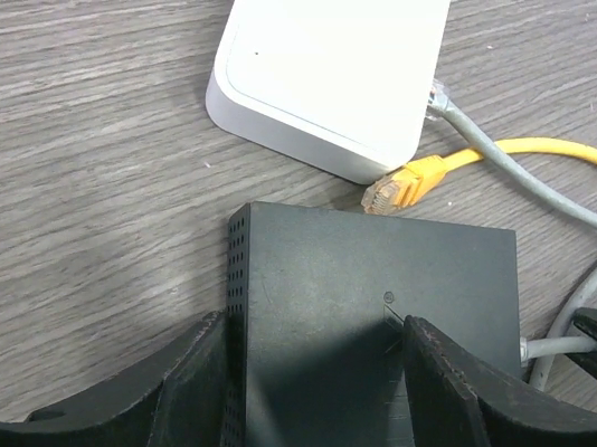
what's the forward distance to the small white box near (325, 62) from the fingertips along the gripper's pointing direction 6.4 cm.
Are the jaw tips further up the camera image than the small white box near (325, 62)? No.
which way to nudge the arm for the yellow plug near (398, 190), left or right Right.
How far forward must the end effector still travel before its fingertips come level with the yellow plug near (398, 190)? 3.9 cm.
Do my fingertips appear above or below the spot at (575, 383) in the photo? Above.
